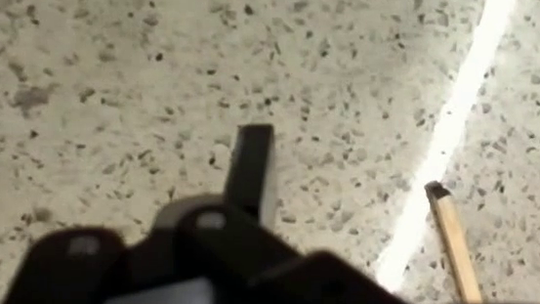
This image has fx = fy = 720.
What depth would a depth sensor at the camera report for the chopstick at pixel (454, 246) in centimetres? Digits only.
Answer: 22.8
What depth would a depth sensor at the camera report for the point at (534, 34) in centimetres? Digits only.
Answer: 21.6
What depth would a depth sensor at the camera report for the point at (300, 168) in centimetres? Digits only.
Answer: 21.7
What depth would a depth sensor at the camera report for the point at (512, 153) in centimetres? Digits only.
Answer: 22.7
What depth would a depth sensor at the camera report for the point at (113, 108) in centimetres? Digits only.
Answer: 20.2
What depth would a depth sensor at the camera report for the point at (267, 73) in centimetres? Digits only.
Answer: 20.6
